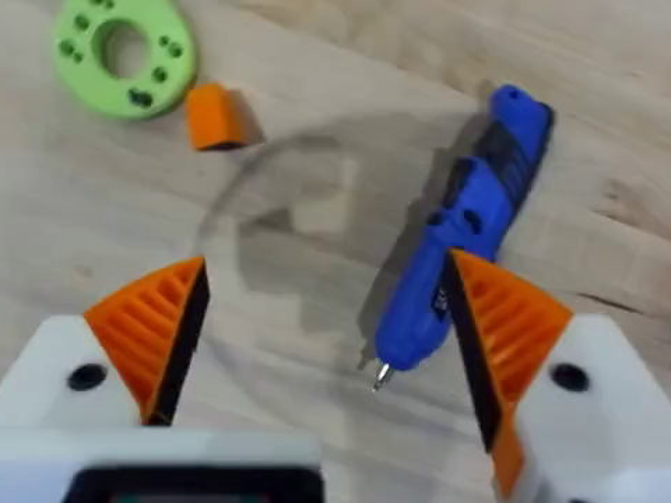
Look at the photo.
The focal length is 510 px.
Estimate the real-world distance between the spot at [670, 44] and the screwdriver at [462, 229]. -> 20.6 cm
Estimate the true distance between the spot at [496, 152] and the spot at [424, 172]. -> 5.4 cm
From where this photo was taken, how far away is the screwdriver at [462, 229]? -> 33.8 cm
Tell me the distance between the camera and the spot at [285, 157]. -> 36.1 cm
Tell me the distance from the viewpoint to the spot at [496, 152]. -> 33.6 cm
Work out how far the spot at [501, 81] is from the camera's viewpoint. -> 36.4 cm
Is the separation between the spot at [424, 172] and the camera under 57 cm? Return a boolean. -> true
